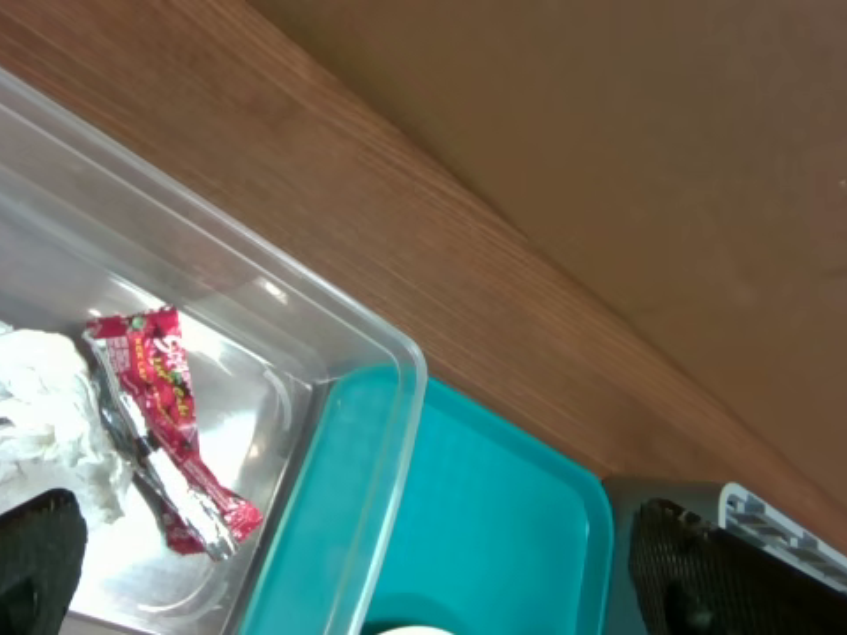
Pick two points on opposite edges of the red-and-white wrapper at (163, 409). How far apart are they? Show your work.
Real span ~ 13.1 cm
Opposite edges: (125, 316), (224, 556)
Apparent span = sqrt((224 - 125)**2 + (556 - 316)**2) = 260 px
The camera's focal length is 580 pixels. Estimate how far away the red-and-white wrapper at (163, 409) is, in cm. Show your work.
Depth = focal length * real span / apparent span = 580 * 13.1 / 260 = 29.2 cm
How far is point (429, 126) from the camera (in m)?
0.465
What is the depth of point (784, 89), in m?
0.341
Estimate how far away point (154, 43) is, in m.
0.371
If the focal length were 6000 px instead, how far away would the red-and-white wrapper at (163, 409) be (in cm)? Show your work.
Depth = focal length * real span / apparent span = 6000 * 13.1 / 260 = 302.3 cm
